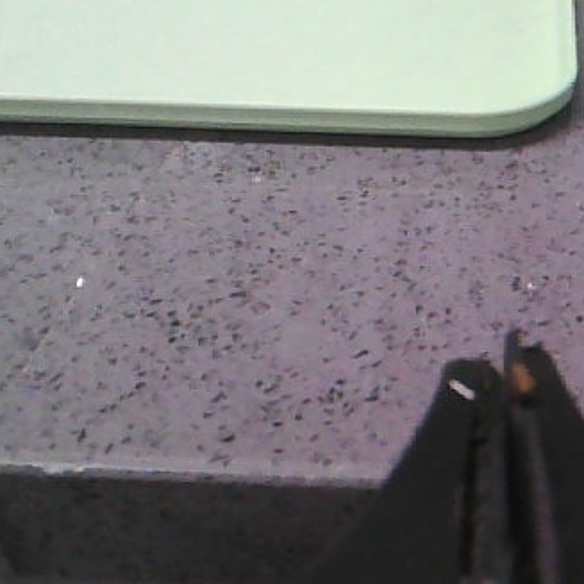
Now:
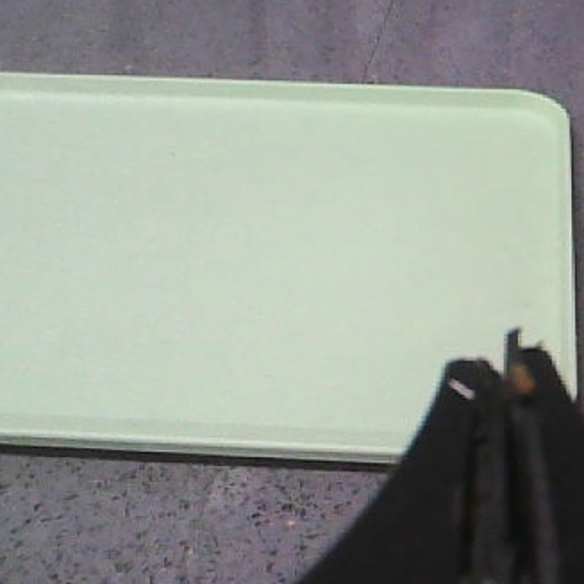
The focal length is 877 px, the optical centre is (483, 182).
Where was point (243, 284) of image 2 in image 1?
[212, 16]
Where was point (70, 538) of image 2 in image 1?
[5, 191]
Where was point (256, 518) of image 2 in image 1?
[218, 177]
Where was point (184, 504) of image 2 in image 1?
[137, 167]
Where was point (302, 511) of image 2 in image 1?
[271, 172]
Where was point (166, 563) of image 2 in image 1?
[114, 208]
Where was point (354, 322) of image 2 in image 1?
[333, 42]
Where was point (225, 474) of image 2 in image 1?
[185, 146]
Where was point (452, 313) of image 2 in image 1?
[440, 37]
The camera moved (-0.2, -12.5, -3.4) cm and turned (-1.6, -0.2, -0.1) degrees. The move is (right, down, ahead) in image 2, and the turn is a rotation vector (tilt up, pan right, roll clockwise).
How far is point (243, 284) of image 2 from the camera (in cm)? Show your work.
Match in image 1: (212, 16)
Lens distortion: small
Without the rotation = (212, 16) rotated by (1.6, 0.2, 0.1) degrees = (214, -10)
Shift in y = -10 - 284 = -294 px
Pixels from centre = -10 - 182 = -192 px
Depth = (focal length * move down - pixels from centre * move ahead) / shift = (877 * (-12.5) - (-192) * (-3.4)) / (-294) = (-10962.5 - 652.8) / (-294) = -11615.3 / (-294) = 39.5 cm
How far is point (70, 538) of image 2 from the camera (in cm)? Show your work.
Match in image 1: (5, 191)
Lens distortion: small
Without the rotation = (5, 191) rotated by (1.6, 0.2, 0.1) degrees = (9, 166)
Shift in y = 166 - 538 = -372 px
Pixels from centre = 166 - 182 = -16 px
Depth = (focal length * move down - pixels from centre * move ahead) / shift = (877 * (-12.5) - (-16) * (-3.4)) / (-372) = (-10962.5 - 54.4) / (-372) = -11016.9 / (-372) = 29.6 cm
